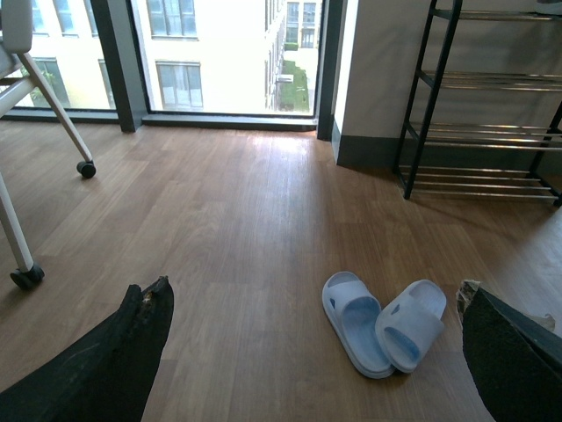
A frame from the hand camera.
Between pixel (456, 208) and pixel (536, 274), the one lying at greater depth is pixel (456, 208).
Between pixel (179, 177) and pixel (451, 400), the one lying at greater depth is pixel (179, 177).
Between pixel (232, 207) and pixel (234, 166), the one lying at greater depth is pixel (234, 166).
